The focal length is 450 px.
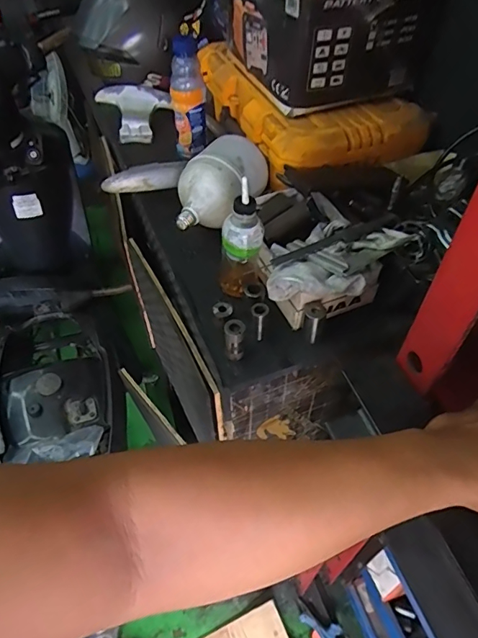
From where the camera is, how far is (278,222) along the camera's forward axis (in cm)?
68.3

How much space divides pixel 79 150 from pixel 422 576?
2.60 m

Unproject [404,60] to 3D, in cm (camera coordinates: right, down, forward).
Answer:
(28.8, -44.8, 78.2)

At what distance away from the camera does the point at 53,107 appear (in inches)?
95.19

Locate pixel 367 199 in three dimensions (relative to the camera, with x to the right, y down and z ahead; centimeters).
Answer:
(20.9, -19.5, 73.3)

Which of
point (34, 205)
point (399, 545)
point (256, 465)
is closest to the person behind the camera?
point (256, 465)

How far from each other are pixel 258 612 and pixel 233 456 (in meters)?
1.13

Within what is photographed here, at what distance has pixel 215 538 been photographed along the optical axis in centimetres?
26.7

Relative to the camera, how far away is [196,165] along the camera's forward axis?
726 mm

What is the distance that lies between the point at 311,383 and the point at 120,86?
0.76 meters

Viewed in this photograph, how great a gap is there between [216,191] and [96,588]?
22.72 inches

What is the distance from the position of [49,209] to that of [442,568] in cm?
150.8

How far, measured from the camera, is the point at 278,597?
3.998ft

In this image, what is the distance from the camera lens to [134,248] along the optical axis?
0.83 metres

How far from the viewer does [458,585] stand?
0.42 meters

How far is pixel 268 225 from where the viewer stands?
67.4cm

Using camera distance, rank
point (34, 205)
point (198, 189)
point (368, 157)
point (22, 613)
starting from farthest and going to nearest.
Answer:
point (34, 205)
point (368, 157)
point (198, 189)
point (22, 613)

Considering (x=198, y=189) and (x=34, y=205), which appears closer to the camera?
(x=198, y=189)

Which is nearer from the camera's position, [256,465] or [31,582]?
[31,582]

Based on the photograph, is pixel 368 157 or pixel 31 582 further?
pixel 368 157

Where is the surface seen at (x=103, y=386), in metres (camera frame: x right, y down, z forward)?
(-0.318, 0.158, 1.057)

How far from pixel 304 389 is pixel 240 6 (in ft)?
2.25

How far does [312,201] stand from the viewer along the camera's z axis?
28.75 inches
